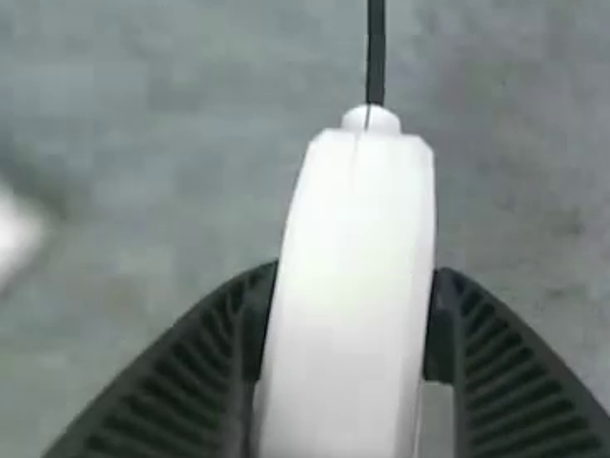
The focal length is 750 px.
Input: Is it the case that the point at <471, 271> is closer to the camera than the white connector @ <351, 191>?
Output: no
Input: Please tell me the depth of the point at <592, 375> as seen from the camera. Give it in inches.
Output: Looks like 9.0 in.
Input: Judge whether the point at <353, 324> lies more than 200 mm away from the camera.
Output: no
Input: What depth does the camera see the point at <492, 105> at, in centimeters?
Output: 21.7 cm.
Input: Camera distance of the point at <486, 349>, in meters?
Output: Around 0.107 m.
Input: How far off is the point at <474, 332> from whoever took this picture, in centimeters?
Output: The point at <474, 332> sits about 11.4 cm away.
